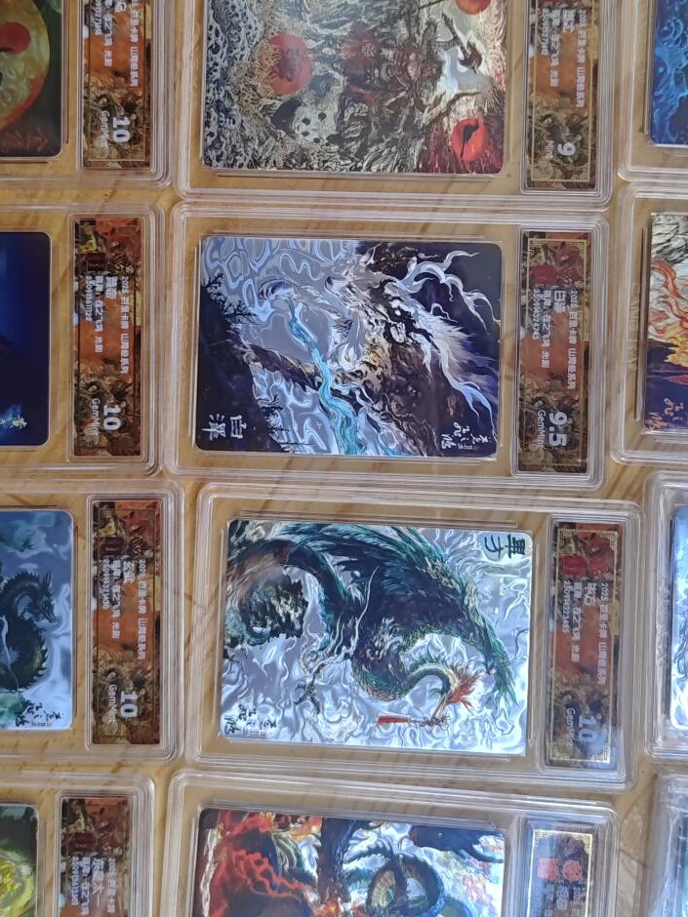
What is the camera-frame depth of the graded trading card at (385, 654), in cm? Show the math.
Edge pixels: (195, 618), (634, 648)
Real span across the view ≈ 12.7 cm
Span in the image = sqrt((634 - 195)^2 + (648 - 618)^2) = 440 px
Focal length ≈ 1170 px
Distance = focal length * real span / span in the image = 1170 * 12.7 / 440 = 33.8 cm
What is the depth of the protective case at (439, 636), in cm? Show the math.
Edge pixels: (192, 627), (636, 653)
Real span across the view ≈ 12.9 cm
Span in the image = sqrt((636 - 192)^2 + (653 - 627)^2) = 445 px
Distance = focal length * real span / span in the image = 1170 * 12.9 / 445 = 33.9 cm
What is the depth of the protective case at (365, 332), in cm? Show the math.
Edge pixels: (174, 335), (605, 348)
Real span across the view ≈ 12.6 cm
Span in the image = sqrt((605 - 174)^2 + (348 - 335)^2) = 431 px
Distance = focal length * real span / span in the image = 1170 * 12.6 / 431 = 34.2 cm
